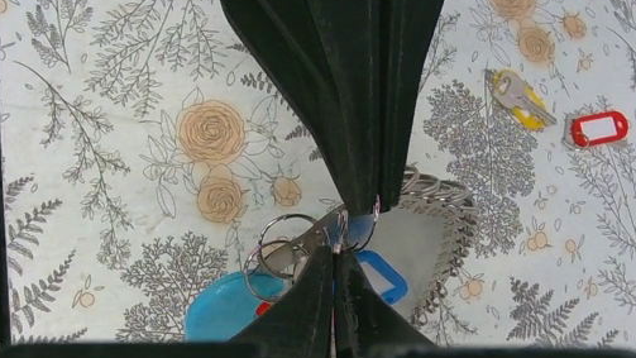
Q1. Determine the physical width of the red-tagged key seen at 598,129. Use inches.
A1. 0.9 in.

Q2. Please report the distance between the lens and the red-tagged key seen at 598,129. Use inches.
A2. 14.0 in.

